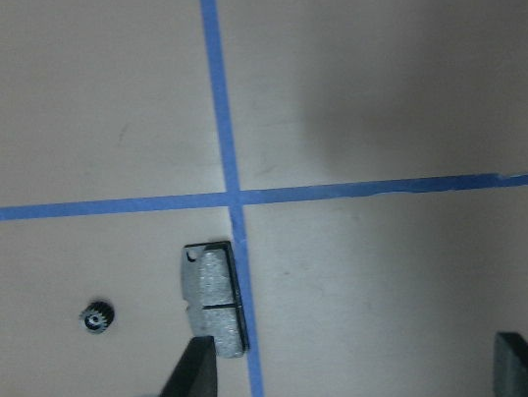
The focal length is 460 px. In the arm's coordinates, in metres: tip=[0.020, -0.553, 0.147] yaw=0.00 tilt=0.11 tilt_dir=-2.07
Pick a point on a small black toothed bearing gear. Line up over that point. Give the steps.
Small black toothed bearing gear: at (96, 316)
Spot straight below the gripper: (348, 216)
Gap right in the image: about -0.187 m
Gap up in the image: about -0.077 m
Image right, in the arm's axes = (cos(yaw), sin(yaw)) = (cos(0.00), sin(0.00)) = (1.000, 0.000)
Image up, in the arm's axes = (-sin(yaw), cos(yaw)) = (0.000, 1.000)
Move = gap right * image right + gap up * image up = -0.187 * (1.000, 0.000) + (-0.077) * (0.000, 1.000) = (-0.187, -0.077) m
Goal = tip + move = (0.020, -0.553) + (-0.187, -0.077) = (-0.167, -0.630) m
Length of the move = sqrt((-0.187)^2 + (-0.077)^2) = 0.202 m
Lined up to begin with (within 0.02 m)? 0.202 >= 0.02, so no
